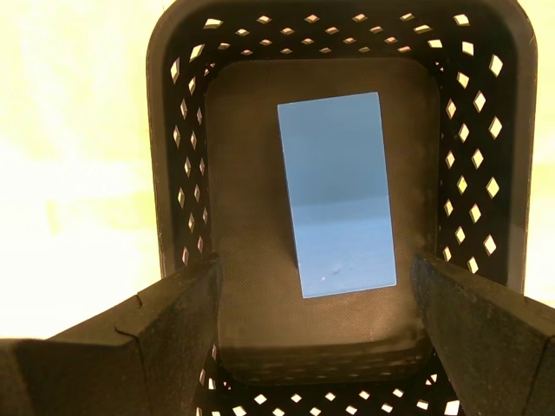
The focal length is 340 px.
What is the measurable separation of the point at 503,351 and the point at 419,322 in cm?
13.1

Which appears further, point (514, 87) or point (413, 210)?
point (413, 210)

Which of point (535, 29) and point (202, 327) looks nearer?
point (202, 327)

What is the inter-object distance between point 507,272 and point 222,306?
13.5cm

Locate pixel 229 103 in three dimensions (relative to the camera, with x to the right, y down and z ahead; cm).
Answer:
(-2.8, -5.4, 17.2)

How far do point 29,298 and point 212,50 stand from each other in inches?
6.43

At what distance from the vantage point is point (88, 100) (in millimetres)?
172

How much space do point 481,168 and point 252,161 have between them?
0.10 metres

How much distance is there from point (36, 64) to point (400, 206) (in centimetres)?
19.9

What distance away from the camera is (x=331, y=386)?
186mm

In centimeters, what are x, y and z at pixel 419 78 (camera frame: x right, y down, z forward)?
(6.9, -6.7, 17.3)

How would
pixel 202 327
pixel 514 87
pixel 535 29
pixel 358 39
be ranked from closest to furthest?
pixel 202 327 < pixel 514 87 < pixel 358 39 < pixel 535 29

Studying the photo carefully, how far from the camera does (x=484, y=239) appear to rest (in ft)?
0.47

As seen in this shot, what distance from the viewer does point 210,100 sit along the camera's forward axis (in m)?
0.17

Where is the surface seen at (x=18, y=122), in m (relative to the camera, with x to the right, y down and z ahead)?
(-0.136, -0.045, 0.172)

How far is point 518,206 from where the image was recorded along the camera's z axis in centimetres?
12.6

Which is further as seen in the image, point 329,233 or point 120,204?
point 120,204

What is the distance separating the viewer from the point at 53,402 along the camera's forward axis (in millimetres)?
39

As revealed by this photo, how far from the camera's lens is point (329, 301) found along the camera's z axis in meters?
0.19

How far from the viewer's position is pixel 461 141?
157 mm

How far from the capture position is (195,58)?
5.56 inches

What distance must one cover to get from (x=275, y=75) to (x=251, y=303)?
0.12m

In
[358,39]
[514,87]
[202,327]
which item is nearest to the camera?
[202,327]
